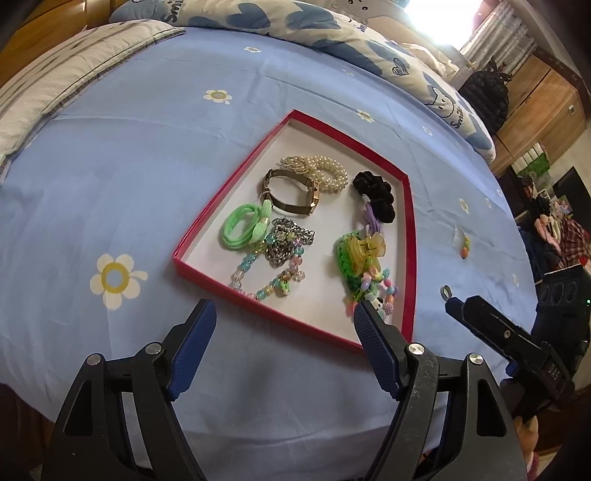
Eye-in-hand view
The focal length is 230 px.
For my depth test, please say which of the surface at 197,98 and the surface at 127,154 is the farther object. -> The surface at 197,98
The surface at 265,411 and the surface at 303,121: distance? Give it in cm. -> 36.1 cm
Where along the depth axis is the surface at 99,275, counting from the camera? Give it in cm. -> 13.5 cm
